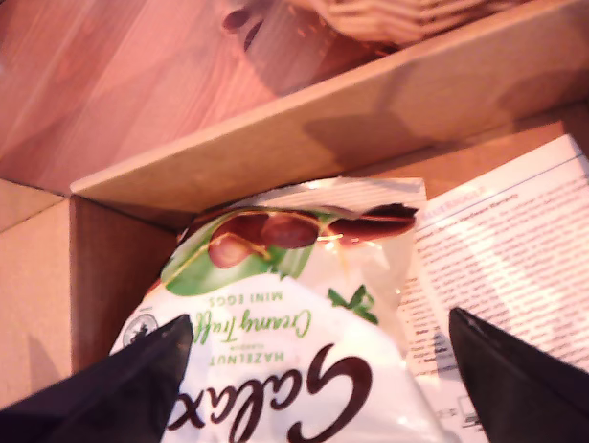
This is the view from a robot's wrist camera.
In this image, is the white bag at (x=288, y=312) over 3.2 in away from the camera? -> Yes
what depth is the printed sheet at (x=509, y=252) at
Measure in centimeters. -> 16.5
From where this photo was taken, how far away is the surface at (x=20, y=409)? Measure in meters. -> 0.076
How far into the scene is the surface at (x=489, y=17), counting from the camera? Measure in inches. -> 4.9
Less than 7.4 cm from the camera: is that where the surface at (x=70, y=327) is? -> No
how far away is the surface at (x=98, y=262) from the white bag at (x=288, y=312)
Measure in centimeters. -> 8.7
